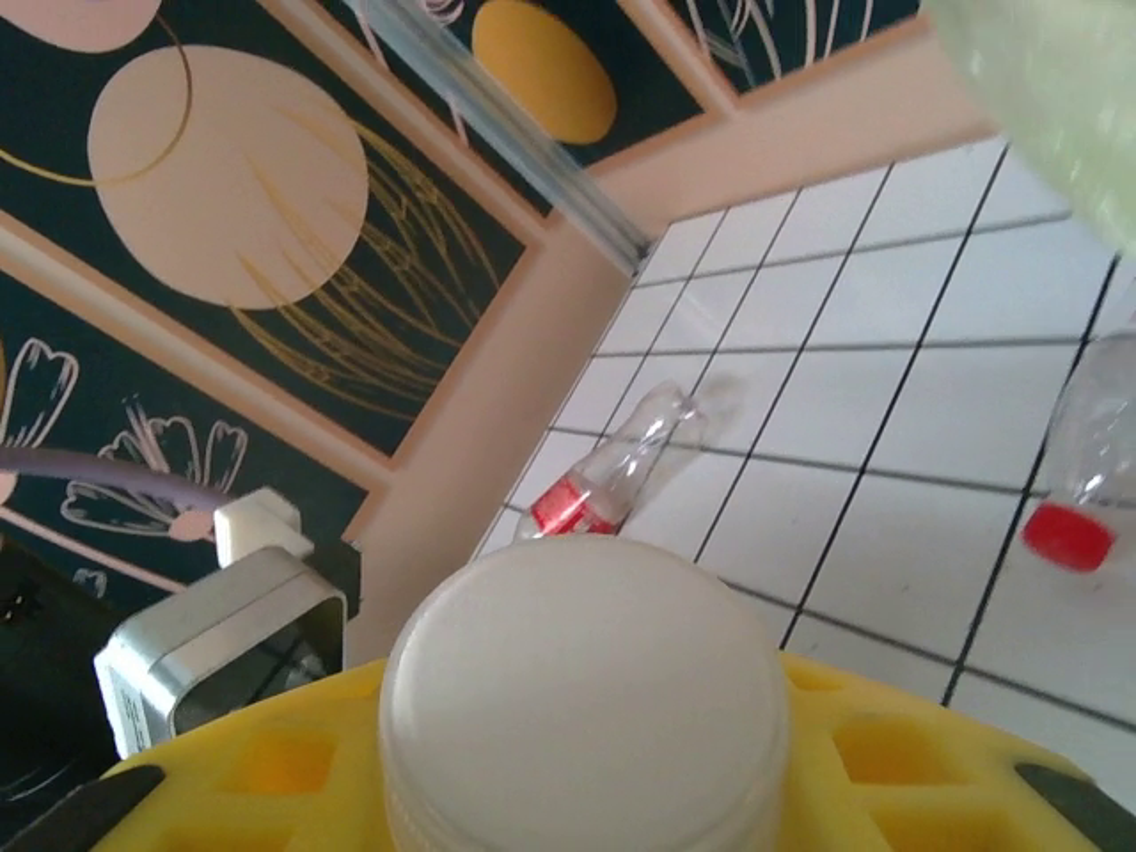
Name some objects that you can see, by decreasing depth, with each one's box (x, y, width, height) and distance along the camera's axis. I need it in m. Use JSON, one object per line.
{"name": "clear plastic bottle", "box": [515, 382, 186, 159], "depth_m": 0.582}
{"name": "clear plastic bottle", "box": [1022, 325, 114, 247], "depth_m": 0.352}
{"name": "pale green plastic object", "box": [923, 0, 213, 252], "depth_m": 0.106}

